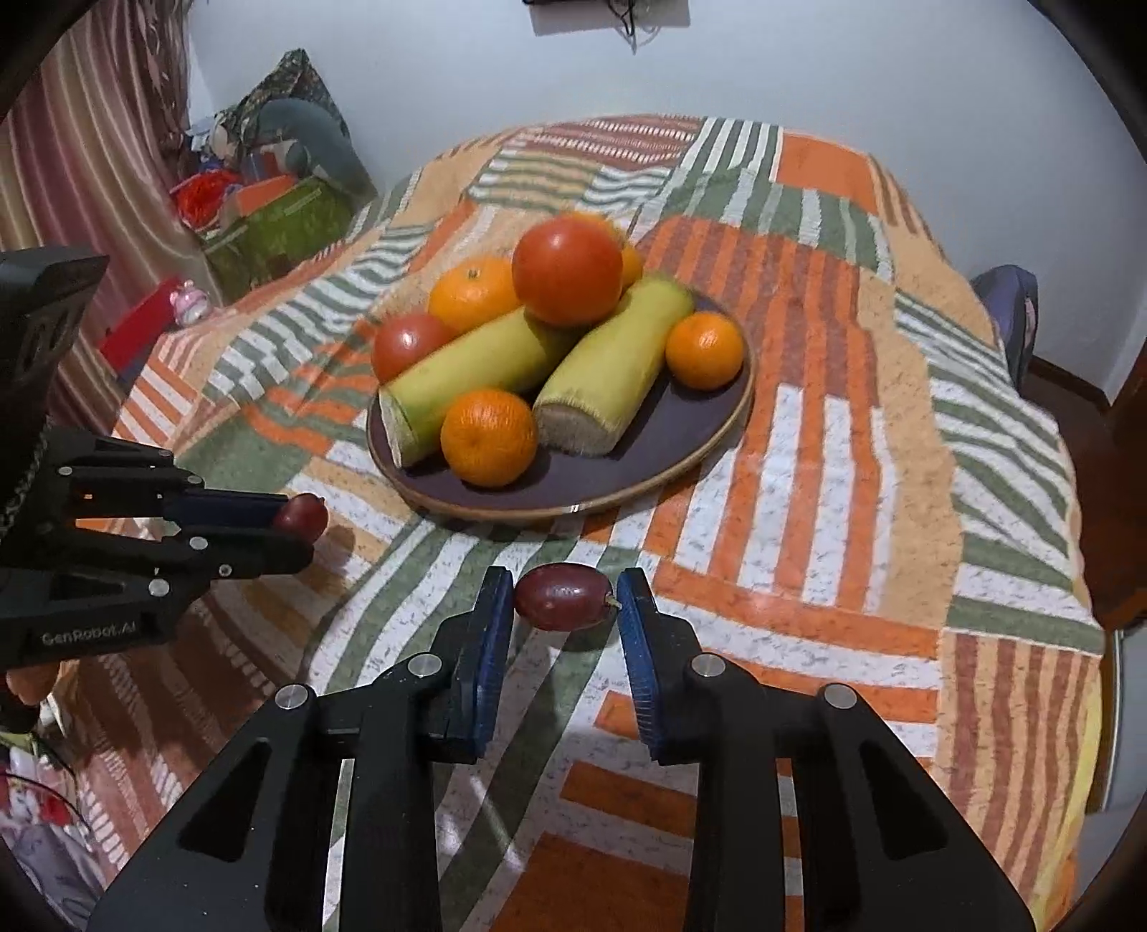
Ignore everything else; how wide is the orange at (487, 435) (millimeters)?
It measures about 37 mm.
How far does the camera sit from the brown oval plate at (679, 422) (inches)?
It's 6.8 in away.
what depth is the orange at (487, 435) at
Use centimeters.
It's roughly 15.9 cm from the lens.
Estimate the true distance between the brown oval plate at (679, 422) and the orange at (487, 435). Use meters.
Roughly 0.076 m in a straight line.
